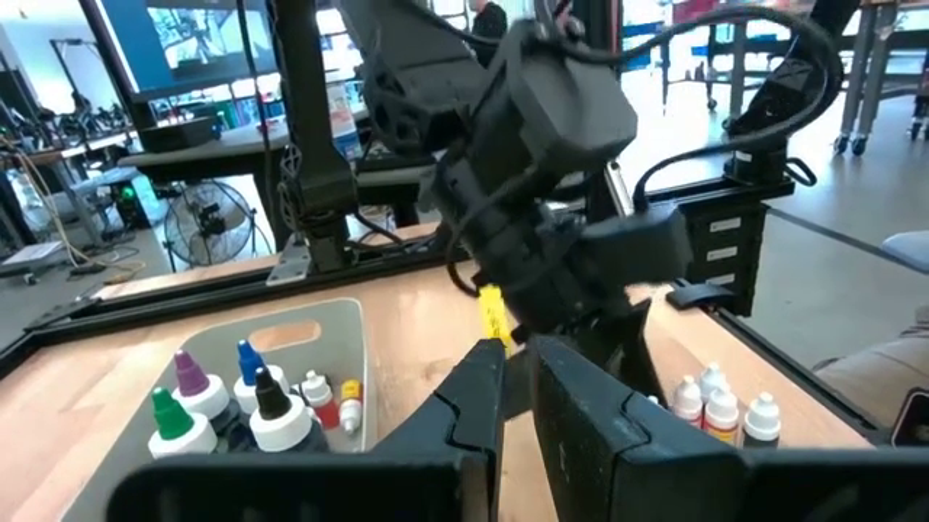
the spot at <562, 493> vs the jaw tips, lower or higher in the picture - lower
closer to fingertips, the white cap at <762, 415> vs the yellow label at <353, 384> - the white cap
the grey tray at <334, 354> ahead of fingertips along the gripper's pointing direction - 23.9 centimeters
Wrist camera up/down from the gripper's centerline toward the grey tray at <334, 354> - down
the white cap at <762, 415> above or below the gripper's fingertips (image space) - below
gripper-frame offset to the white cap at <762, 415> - 15.5 centimeters right, 11.3 centimeters down and 12.1 centimeters forward
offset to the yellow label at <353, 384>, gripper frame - 10.1 centimeters left, 15.8 centimeters down and 21.8 centimeters forward
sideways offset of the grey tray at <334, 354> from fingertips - 12.0 centimeters left
